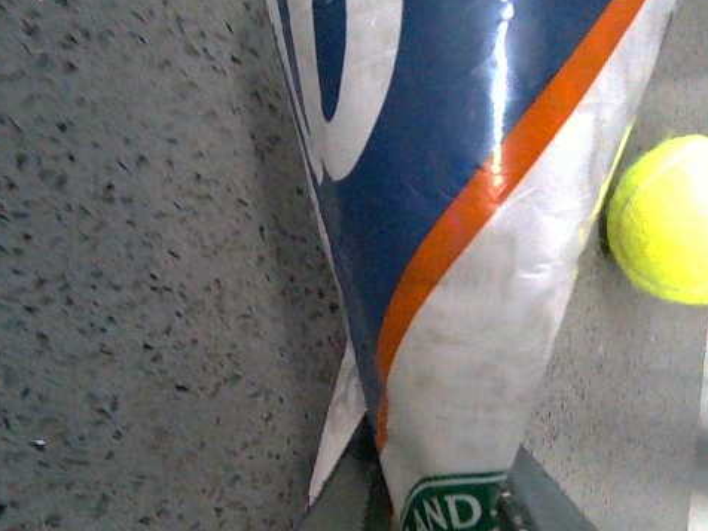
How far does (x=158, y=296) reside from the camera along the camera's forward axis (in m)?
0.11

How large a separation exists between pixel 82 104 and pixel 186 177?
21mm

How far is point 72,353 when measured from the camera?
0.324 ft

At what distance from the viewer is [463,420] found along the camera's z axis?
63 mm

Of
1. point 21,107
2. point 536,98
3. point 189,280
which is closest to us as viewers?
point 536,98

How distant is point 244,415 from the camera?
0.404 ft

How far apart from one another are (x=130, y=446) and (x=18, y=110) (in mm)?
59

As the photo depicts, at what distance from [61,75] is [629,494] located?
0.32m

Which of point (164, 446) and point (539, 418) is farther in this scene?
point (539, 418)

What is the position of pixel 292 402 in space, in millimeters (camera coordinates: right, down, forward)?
(-14, 31, 132)

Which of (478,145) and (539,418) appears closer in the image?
(478,145)

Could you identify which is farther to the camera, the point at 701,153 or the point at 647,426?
the point at 647,426

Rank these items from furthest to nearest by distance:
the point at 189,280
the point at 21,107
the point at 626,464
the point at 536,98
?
the point at 626,464 > the point at 189,280 > the point at 21,107 > the point at 536,98

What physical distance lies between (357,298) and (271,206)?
0.202 feet

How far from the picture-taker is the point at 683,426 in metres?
0.36

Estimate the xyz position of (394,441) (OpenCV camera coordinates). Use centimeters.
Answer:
(0.5, 2.0, 6.6)

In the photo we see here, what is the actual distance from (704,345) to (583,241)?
0.38 meters

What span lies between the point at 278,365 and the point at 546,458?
0.15 m

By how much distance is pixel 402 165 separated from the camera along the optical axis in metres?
0.06

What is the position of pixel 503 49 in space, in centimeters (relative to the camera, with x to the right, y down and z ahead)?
(1.5, -2.2, 6.1)

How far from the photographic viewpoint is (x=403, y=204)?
0.06m

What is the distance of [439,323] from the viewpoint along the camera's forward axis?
6.3 centimetres

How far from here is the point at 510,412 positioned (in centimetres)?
6.3
